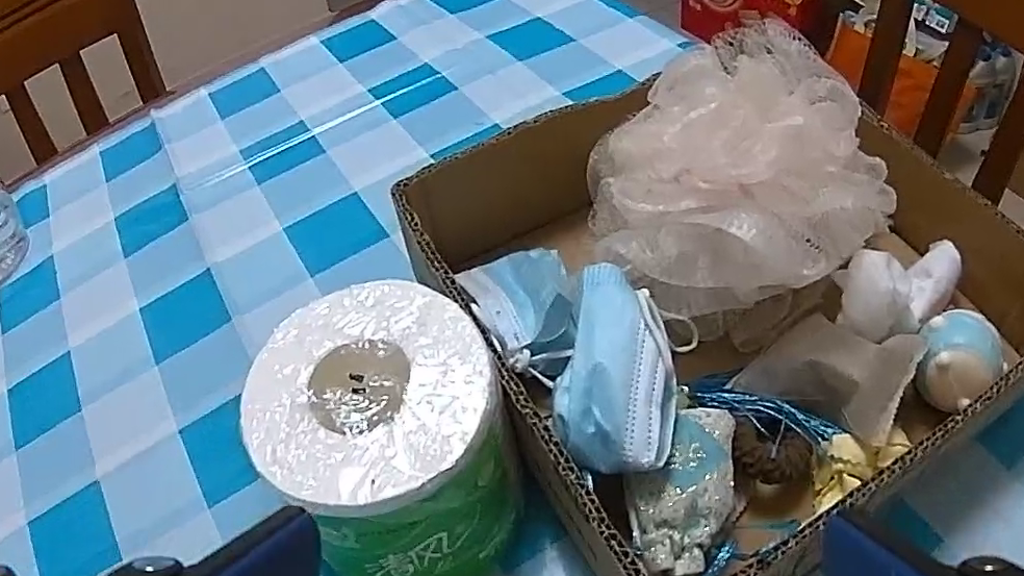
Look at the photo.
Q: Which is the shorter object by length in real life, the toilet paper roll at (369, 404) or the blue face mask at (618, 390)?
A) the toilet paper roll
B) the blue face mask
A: B
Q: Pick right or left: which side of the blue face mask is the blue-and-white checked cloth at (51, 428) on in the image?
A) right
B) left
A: B
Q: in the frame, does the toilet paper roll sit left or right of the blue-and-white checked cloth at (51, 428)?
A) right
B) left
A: A
